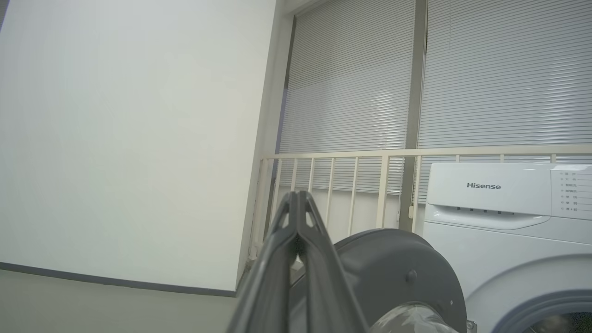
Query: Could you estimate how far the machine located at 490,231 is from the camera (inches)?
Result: 15.9
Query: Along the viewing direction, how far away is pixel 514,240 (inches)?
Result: 15.1
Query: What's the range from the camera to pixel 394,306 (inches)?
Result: 9.7
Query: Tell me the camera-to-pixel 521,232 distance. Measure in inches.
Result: 15.0
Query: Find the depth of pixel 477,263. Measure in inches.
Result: 16.1
